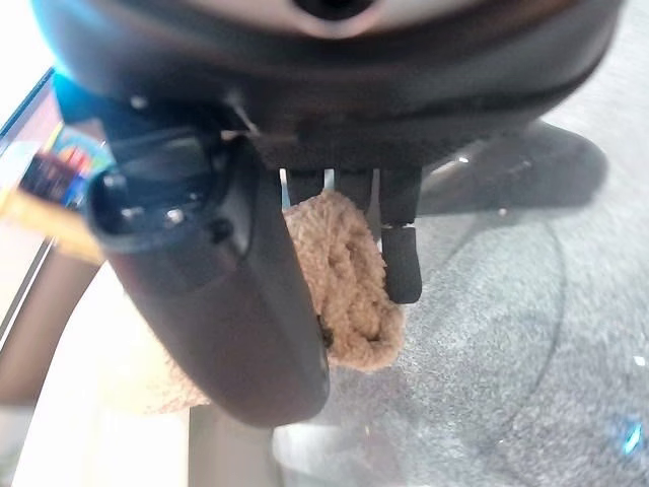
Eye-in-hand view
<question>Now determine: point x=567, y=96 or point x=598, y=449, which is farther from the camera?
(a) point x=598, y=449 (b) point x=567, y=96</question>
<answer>(a) point x=598, y=449</answer>
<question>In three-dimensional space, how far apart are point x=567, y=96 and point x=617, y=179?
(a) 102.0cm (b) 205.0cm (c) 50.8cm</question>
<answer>(c) 50.8cm</answer>
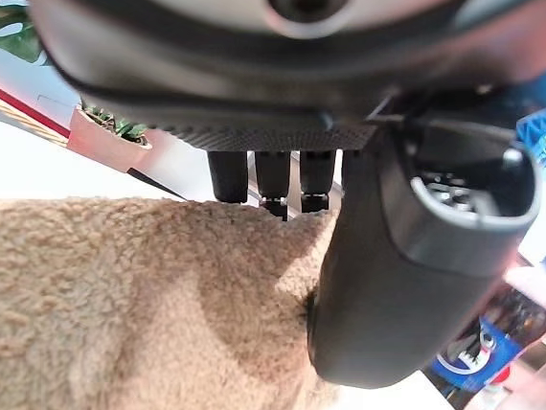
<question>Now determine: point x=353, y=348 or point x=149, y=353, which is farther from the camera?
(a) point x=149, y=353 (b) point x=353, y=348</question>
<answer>(a) point x=149, y=353</answer>
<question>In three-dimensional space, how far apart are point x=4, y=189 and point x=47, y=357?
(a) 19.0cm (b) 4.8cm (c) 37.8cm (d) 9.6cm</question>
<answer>(d) 9.6cm</answer>
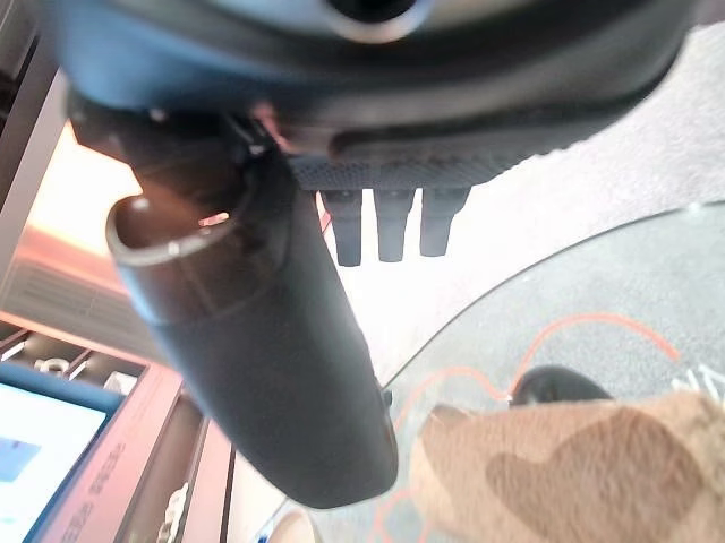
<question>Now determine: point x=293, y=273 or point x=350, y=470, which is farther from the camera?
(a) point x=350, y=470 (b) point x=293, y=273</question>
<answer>(a) point x=350, y=470</answer>
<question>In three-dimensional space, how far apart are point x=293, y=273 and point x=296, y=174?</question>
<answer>2.0cm</answer>
